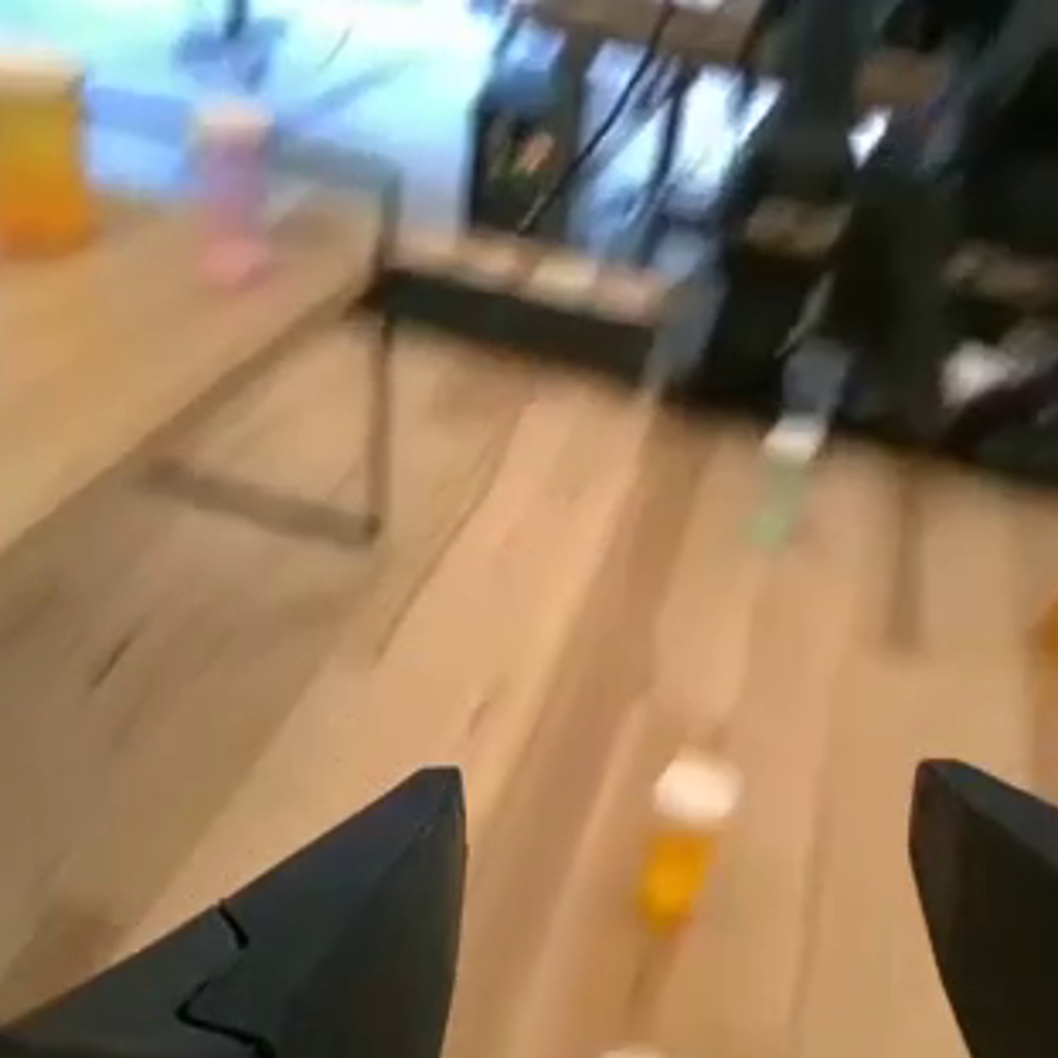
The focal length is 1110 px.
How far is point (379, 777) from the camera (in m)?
0.43
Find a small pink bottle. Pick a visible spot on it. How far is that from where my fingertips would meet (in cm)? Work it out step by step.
Where the fingertips would meet: pixel (687, 816), depth ~ 11.0 cm
Small pink bottle: pixel (229, 120), depth ~ 38.9 cm
Forward = object depth - fingertip depth = 38.9 - 11.0 = 27.9 cm
Right of the fingertips ~ -13.6 cm
Down from the fingertips ~ -19.7 cm
Straight-line distance = sqrt(forward**2 + right**2 + down**2) = sqrt(27.9**2 + (-13.6)**2 + (-19.7)**2) = 36.8 cm
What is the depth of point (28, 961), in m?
0.35
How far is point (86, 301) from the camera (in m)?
0.39
